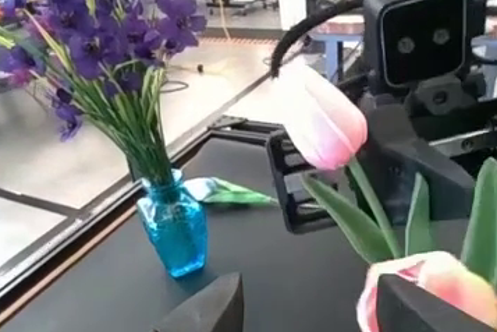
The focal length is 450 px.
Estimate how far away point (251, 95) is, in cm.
356.1
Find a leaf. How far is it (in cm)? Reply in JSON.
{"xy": [486, 230], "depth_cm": 14.5}
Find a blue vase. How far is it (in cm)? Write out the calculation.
Position in the image: (170, 209)
Edges: (148, 233), (203, 211)
Span in pixels = √((203 − 148)² + (233 − 211)²) = 59 px
Real span ≈ 6.8 cm
Distance = focal length × real span / span in pixels = 450 × 6.8 / 59 = 51.9 cm
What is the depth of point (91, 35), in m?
0.344
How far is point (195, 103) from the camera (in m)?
3.517
